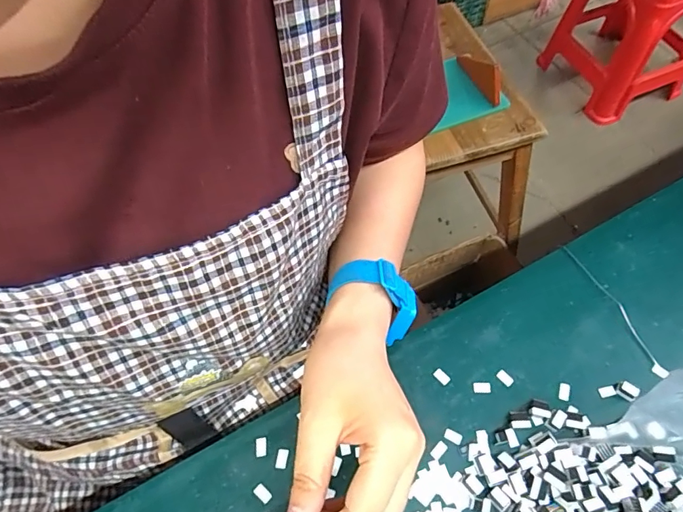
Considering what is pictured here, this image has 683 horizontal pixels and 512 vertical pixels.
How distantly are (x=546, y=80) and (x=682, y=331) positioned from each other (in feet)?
4.494

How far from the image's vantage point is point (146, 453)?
348mm

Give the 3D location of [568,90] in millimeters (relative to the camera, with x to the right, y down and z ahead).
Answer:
(713, -515, 1394)

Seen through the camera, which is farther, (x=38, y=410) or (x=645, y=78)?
(x=645, y=78)

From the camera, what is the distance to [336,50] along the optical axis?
21.4cm

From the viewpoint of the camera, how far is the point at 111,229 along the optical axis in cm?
20.3

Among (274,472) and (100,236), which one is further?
(274,472)

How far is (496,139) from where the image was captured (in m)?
0.702

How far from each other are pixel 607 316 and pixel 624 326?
1.4cm

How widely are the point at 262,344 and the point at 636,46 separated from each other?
1.320m

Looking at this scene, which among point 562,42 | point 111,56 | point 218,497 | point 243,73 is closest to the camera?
point 111,56

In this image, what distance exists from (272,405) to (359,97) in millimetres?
247

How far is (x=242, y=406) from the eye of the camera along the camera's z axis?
368 mm

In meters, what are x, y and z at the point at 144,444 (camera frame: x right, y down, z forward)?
(-0.147, 0.143, 0.357)

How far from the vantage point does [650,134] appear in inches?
54.49

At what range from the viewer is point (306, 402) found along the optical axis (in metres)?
0.238

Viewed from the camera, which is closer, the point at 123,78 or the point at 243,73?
the point at 123,78

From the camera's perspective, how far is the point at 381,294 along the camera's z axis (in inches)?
11.40

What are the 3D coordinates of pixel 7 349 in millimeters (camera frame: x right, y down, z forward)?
(-148, 43, 220)

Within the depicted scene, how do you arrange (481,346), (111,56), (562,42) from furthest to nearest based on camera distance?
1. (562,42)
2. (481,346)
3. (111,56)

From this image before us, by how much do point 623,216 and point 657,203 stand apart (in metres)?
0.048

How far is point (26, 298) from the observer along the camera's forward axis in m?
0.199

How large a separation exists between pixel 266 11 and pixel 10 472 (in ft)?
1.444
